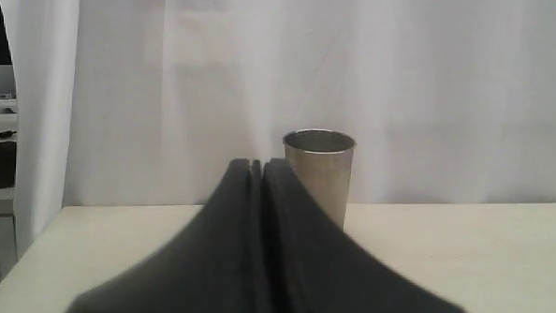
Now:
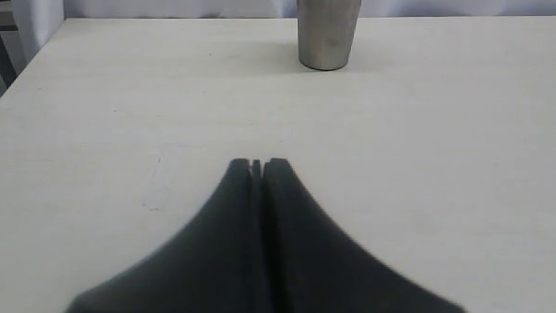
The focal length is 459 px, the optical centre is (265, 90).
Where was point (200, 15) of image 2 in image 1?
[194, 202]
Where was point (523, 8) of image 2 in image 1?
[504, 196]
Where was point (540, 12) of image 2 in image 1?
[521, 199]
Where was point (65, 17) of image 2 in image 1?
[63, 205]
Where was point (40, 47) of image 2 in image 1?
[36, 236]
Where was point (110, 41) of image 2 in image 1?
[105, 232]
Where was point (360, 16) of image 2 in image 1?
[349, 203]
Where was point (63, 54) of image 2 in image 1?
[56, 247]
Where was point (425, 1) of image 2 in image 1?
[410, 188]
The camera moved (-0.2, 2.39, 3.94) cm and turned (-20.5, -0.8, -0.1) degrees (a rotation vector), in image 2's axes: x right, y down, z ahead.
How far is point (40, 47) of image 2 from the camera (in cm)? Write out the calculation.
Same point in image 1: (36, 236)
Lens distortion: small
Corrected for the turn = (36, 236) rotated by (20.5, 0.8, 0.1) degrees = (54, 66)
Shift in y = 66 − 47 = 19 px
Pixels from centre = 66 − 90 = -24 px
Depth = (focal length × move down − pixels from centre × move ahead) ÷ shift = (459 × 2.39 − (-24) × 3.94) ÷ 19 = (1097.01 − (-94.56)) ÷ 19 = 1191.57 ÷ 19 = 62.7 cm
